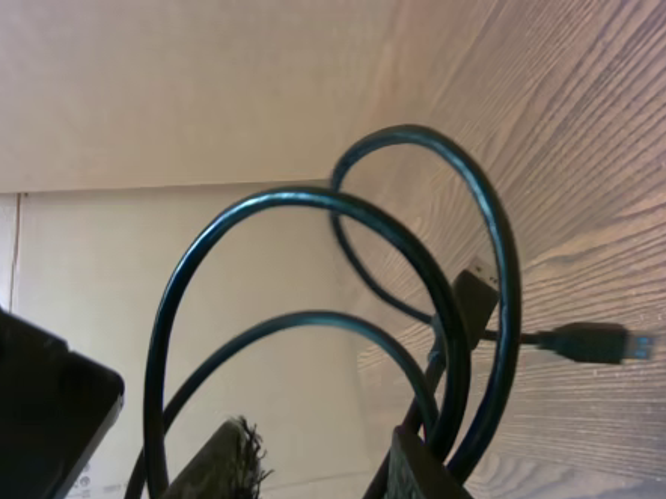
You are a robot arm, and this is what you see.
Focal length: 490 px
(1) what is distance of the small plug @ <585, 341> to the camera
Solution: 34.6 centimetres
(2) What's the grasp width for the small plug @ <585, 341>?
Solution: 2.8 centimetres
